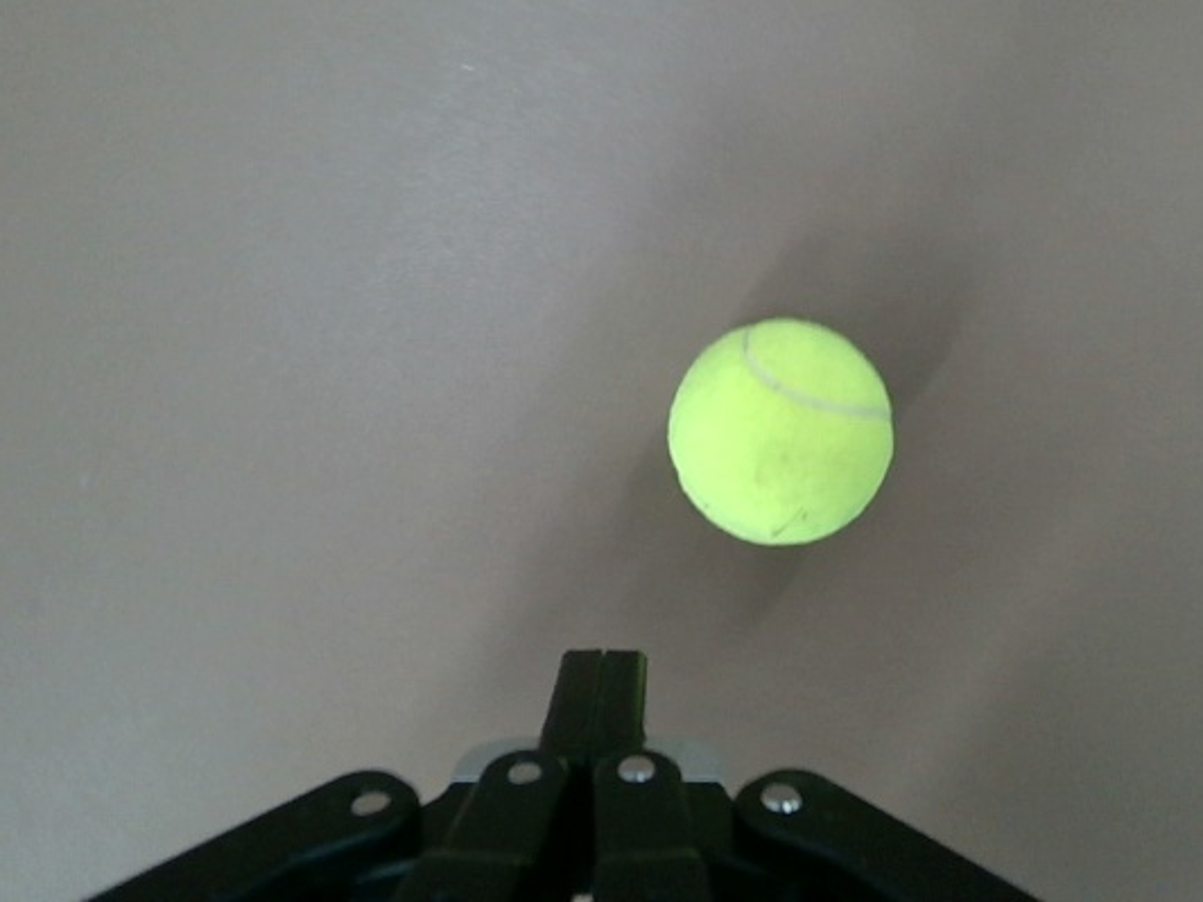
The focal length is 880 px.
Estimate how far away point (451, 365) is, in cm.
27.7
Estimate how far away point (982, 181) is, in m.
0.274
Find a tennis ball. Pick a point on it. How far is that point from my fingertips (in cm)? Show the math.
Where the fingertips would meet: pixel (601, 700), depth ≈ 16.4 cm
Tennis ball: pixel (779, 432), depth ≈ 22.4 cm
Forward = object depth − fingertip depth = 22.4 − 16.4 = 6.0 cm
Right of the fingertips ≈ 4.2 cm
Down from the fingertips ≈ -4.6 cm
Total distance = √(forward² + right² + down²) = √(6.0² + 4.2² + (-4.6)²) = 8.6 cm
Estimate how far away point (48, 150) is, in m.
0.263
